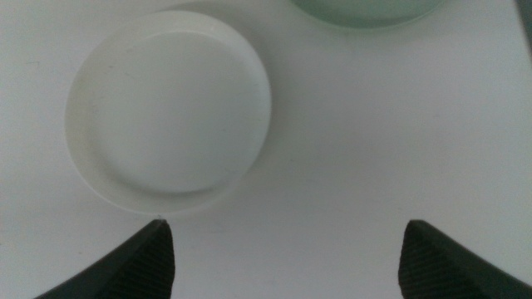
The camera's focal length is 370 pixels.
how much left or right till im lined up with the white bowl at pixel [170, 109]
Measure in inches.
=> left by 3.7
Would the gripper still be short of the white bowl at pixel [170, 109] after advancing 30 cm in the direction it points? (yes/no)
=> no
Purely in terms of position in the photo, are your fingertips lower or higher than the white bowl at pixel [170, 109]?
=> lower
